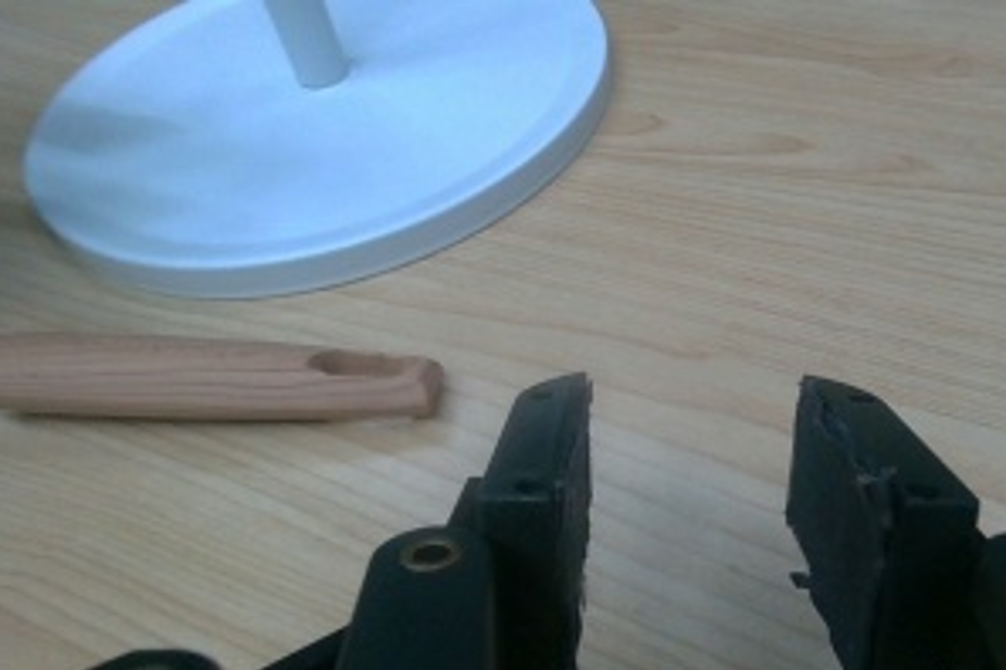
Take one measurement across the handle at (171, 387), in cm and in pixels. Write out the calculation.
Actual size ≈ 2.0 cm
Edges: (171, 417), (173, 336)
Apparent size = √((173 - 171)² + (417 - 336)²) = 81 px
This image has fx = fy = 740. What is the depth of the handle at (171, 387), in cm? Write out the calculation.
Depth = focal length × actual size / apparent size = 740 × 2.0 / 81 = 18.3 cm
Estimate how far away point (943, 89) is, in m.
0.249
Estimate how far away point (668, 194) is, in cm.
22.8
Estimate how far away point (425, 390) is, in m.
0.177
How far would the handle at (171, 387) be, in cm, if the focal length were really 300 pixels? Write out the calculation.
Depth = focal length × actual size / apparent size = 300 × 2.0 / 81 = 7.4 cm
